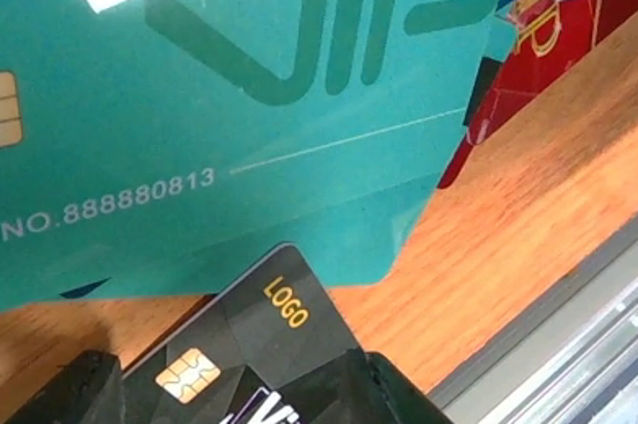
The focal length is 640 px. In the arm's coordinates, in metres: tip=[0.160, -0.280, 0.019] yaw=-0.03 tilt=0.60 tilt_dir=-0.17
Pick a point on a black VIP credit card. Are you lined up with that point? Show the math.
Black VIP credit card: pixel (234, 410)
Spot straight below the gripper: (197, 345)
Gap right in the image ~ 0.007 m
Gap up in the image ~ -0.022 m
Image right, in the arm's axes = (cos(yaw), sin(yaw)) = (cos(-0.03), sin(-0.03)) = (1.000, -0.030)
Image up, in the arm's axes = (-sin(yaw), cos(yaw)) = (0.030, 1.000)
Move = gap right * image right + gap up * image up = 0.007 * (1.000, -0.030) + (-0.022) * (0.030, 1.000) = (0.006, -0.022) m
Target = tip + move = (0.160, -0.280) + (0.006, -0.022) = (0.166, -0.302) m
Distance to move = sqrt(0.006**2 + (-0.022)**2) = 0.023 m
Lined up (within 0.02 m)? 0.023 >= 0.02, so no
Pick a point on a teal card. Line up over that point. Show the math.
Teal card: pixel (128, 41)
Spot straight below the gripper: (197, 345)
Gap right in the image ~ -0.010 m
Gap up in the image ~ 0.054 m
Image right, in the arm's axes = (cos(yaw), sin(yaw)) = (cos(-0.03), sin(-0.03)) = (1.000, -0.030)
Image up, in the arm's axes = (-sin(yaw), cos(yaw)) = (0.030, 1.000)
Move = gap right * image right + gap up * image up = -0.010 * (1.000, -0.030) + 0.054 * (0.030, 1.000) = (-0.008, 0.054) m
Target = tip + move = (0.160, -0.280) + (-0.008, 0.054) = (0.152, -0.226) m
Distance to move = sqrt((-0.008)**2 + 0.054**2) = 0.055 m
Lined up to begin with (within 0.02 m)? 0.055 >= 0.02, so no
